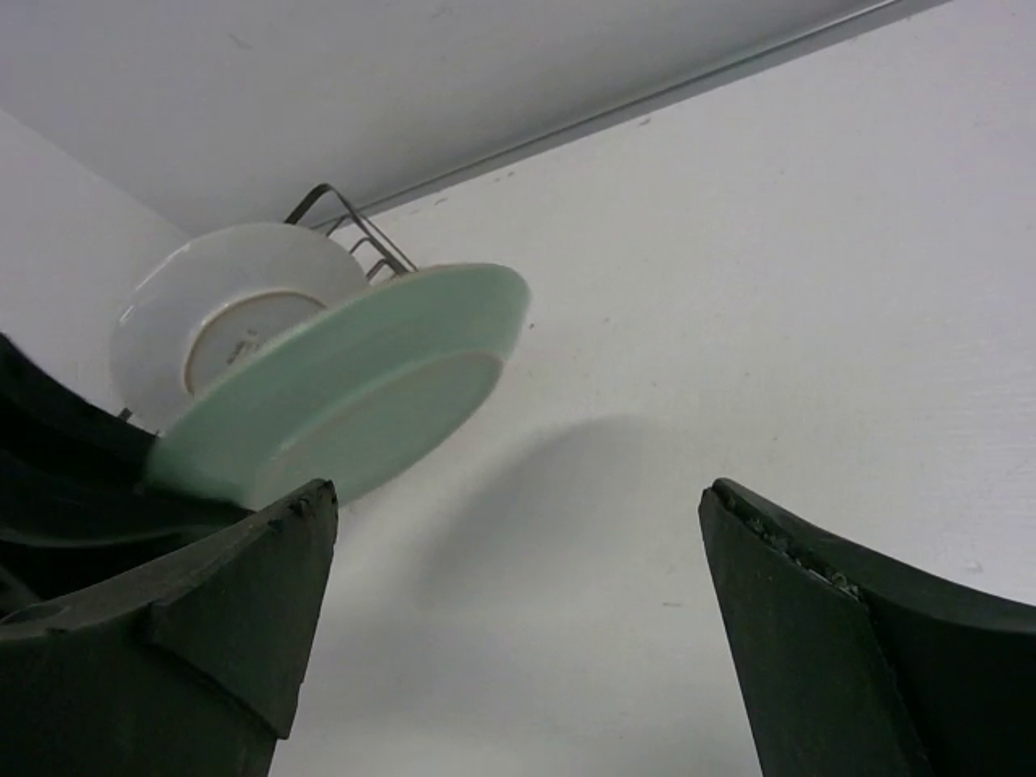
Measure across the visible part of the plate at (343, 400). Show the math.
Physical span ≈ 16.6 cm
Opposite edges: (192, 493), (528, 291)
Apparent span = √((528 - 192)² + (493 - 291)²) = 392 px
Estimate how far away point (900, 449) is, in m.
0.332
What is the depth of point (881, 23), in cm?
47.1
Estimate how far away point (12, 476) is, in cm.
17.9
